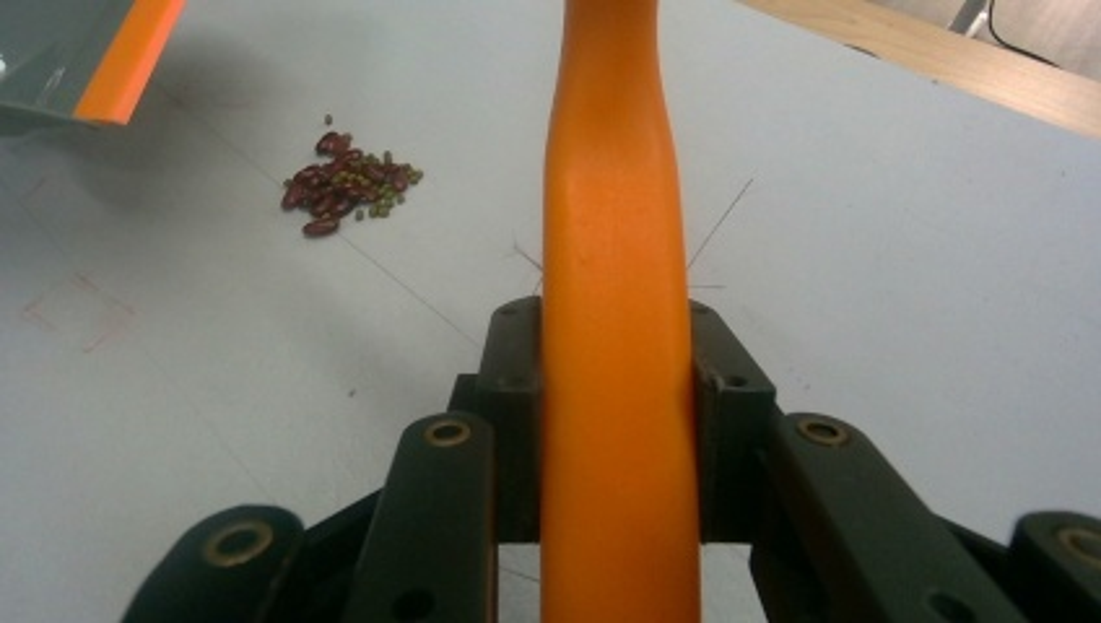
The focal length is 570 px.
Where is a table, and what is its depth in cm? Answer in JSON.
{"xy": [260, 390], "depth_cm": 22.1}
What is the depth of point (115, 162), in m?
0.291
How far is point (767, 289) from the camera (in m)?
0.246
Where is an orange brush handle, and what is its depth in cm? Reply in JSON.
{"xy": [614, 260], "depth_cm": 9.0}
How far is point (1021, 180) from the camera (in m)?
0.281
